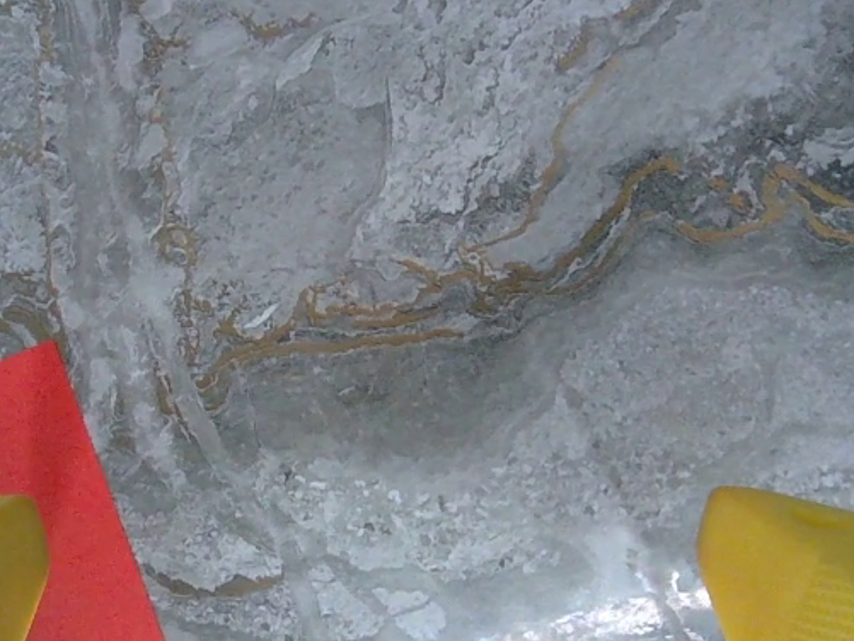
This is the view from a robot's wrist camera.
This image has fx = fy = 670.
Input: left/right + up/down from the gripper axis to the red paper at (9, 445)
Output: Shift 10.1 centimeters left and 5.1 centimeters down.
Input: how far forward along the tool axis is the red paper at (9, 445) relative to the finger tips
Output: Close to 7.8 centimeters.
